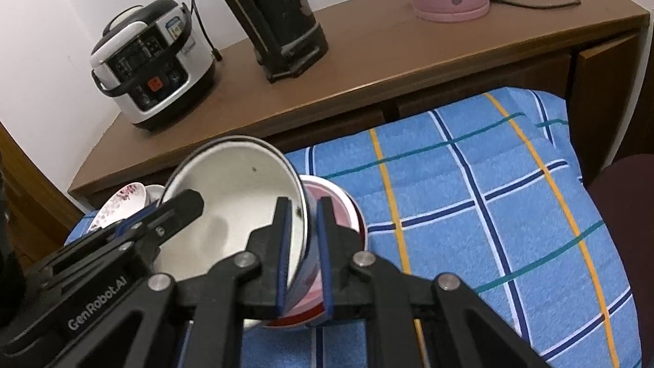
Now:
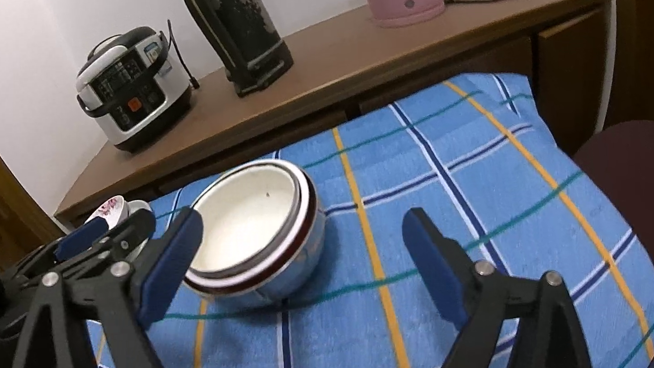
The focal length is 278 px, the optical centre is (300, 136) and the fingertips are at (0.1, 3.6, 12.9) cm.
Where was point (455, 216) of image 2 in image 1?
[486, 251]
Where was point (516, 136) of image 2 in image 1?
[551, 172]
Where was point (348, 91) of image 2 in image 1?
[387, 93]
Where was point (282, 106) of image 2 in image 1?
[318, 102]
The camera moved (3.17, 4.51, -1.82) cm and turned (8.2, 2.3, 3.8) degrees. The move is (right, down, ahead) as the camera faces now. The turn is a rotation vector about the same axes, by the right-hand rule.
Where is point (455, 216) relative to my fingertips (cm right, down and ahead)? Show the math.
Same point in image 1: (486, 251)
Lens distortion: too large to triangulate
Depth by eye ≈ 18.3 cm
Right of the camera ≈ 12.0 cm
Down from the camera ≈ 6.2 cm
From the fingertips = (right, down, depth) - fingertips = (12.0, 6.2, 18.3) - (0.1, 3.6, 12.9) = (11.9, 2.6, 5.4) cm
Between the fingers? no
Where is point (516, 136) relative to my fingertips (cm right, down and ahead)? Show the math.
Same point in image 1: (551, 172)
Lens distortion: too large to triangulate
Depth by eye ≈ 20.2 cm
Right of the camera ≈ 20.4 cm
Down from the camera ≈ 0.0 cm
From the fingertips = (right, down, depth) - fingertips = (20.4, 0.0, 20.2) - (0.1, 3.6, 12.9) = (20.3, -3.6, 7.3) cm
Between the fingers? no
